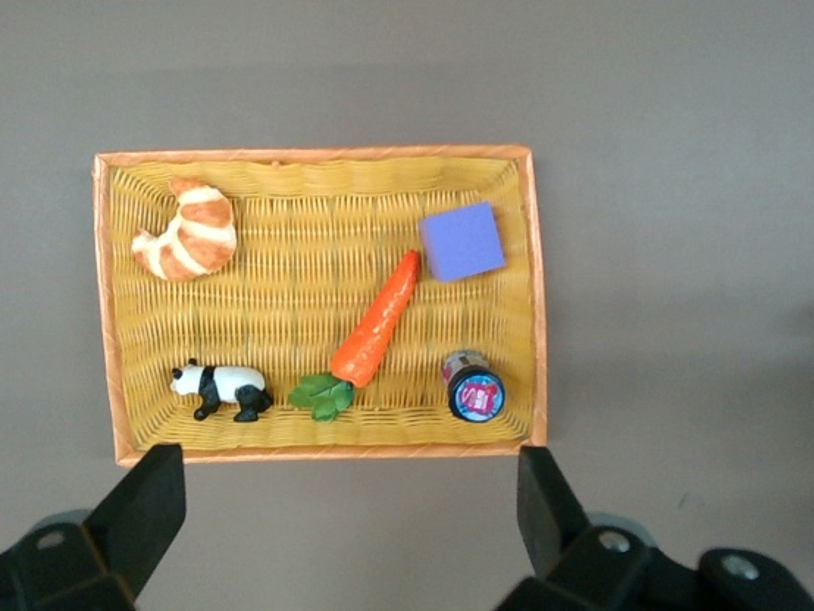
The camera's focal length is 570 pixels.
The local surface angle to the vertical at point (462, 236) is 89°.
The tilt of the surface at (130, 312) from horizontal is 70°.
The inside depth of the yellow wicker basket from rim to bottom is 63mm.
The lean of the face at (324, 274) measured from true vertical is 89°.
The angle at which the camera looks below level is 83°.
